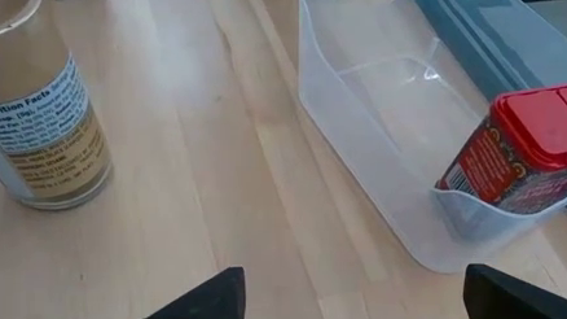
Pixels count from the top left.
- Right or left: which way to slide the gripper toward the tan cylinder at pixel x=9, y=95?
= left
- Would the gripper still be short of the tan cylinder at pixel x=9, y=95 after advancing 4 cm in the direction it points?
= Yes
- Which vertical adjustment, up or down in the camera picture, aims the jaws straight at the tan cylinder at pixel x=9, y=95?
= up
